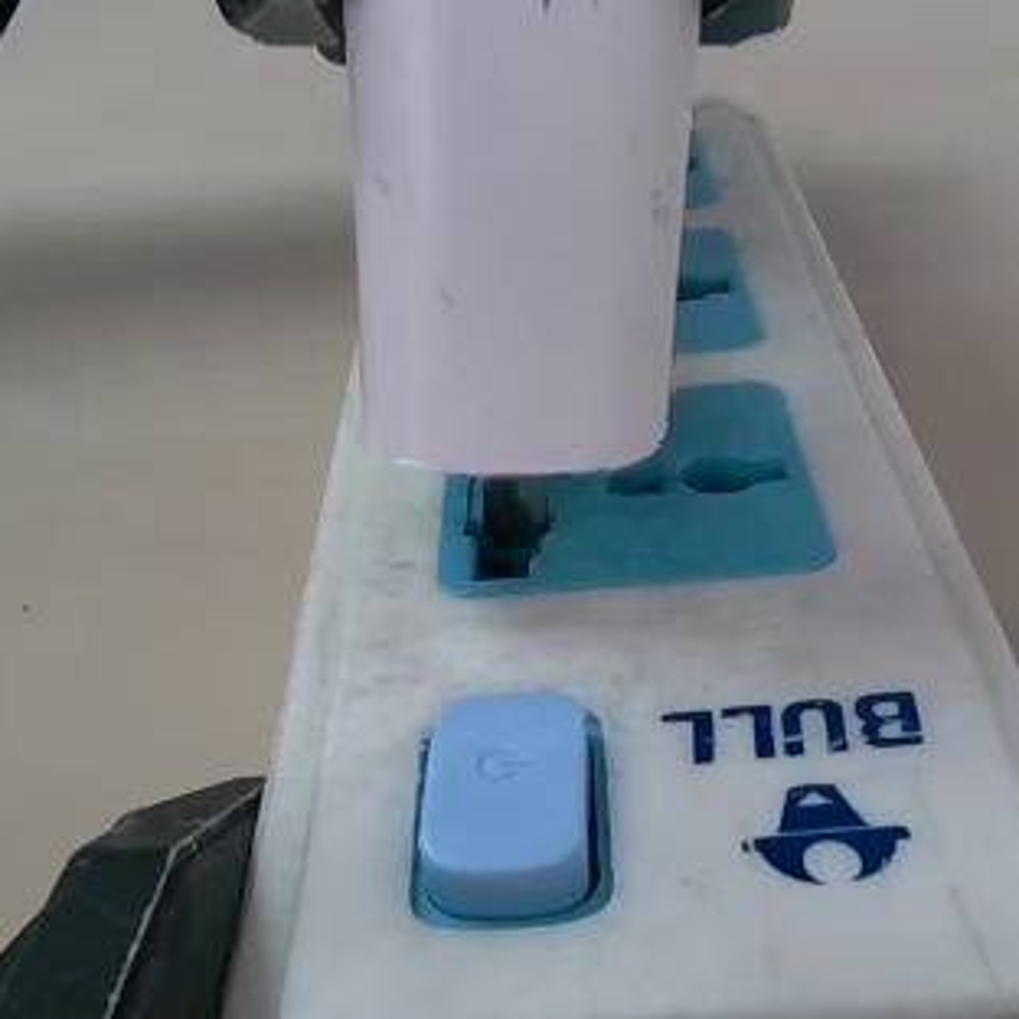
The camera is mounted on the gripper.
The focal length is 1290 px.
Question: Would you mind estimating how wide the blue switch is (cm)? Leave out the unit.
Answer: 1.1

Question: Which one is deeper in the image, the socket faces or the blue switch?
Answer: socket faces

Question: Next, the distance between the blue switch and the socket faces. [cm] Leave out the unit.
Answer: 4.5

